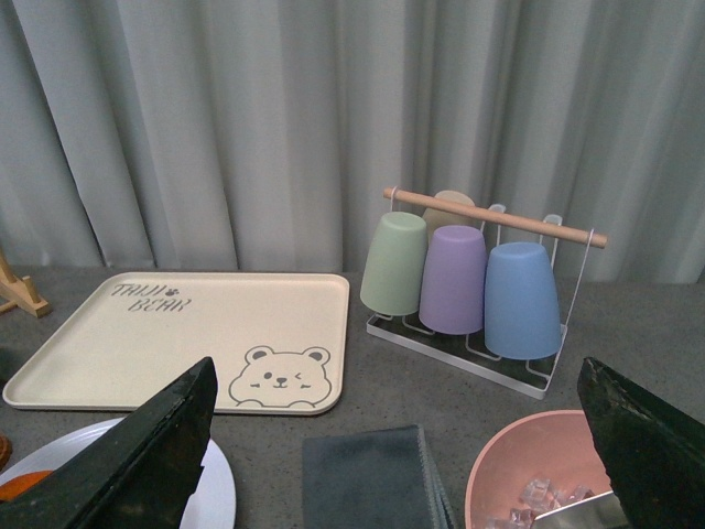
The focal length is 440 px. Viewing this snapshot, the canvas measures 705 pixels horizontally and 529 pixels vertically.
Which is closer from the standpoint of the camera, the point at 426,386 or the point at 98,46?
the point at 426,386

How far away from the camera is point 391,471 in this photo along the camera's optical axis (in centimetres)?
39.1

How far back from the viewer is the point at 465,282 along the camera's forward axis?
0.462 metres

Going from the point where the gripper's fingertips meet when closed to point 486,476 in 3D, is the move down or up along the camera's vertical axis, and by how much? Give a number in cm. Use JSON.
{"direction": "down", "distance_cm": 12.4}

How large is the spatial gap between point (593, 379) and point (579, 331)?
1.834ft

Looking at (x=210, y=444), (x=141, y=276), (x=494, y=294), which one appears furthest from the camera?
(x=141, y=276)

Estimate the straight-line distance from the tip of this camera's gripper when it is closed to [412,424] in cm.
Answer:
35.6

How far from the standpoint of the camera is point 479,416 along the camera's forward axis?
1.515 ft

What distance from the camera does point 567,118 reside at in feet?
1.953

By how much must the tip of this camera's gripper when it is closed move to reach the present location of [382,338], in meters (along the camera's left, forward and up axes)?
(-0.031, 0.471, -0.067)

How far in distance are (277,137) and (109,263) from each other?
0.378m

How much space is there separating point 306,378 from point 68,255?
50.7 centimetres

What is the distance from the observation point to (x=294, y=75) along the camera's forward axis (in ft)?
1.846

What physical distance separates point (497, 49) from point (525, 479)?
19.81 inches

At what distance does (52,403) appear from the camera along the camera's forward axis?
474 mm

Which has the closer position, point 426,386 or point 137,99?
point 426,386

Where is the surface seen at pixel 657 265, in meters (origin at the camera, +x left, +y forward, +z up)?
(-0.498, 0.712, 0.008)

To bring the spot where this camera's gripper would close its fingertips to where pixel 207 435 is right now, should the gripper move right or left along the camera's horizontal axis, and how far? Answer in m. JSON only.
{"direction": "left", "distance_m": 0.039}

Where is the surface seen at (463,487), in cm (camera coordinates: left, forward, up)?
(-9.8, 38.8, -19.4)

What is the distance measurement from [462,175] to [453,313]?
26.4cm

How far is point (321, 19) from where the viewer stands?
54.2 centimetres

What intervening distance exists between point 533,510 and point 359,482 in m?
0.143

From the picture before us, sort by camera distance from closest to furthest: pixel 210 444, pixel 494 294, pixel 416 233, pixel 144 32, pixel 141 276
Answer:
1. pixel 210 444
2. pixel 494 294
3. pixel 416 233
4. pixel 144 32
5. pixel 141 276

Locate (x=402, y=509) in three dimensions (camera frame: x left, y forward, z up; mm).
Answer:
(-41, 362, -199)

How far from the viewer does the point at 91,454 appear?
0.069 m

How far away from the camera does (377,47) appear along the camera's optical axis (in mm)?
563
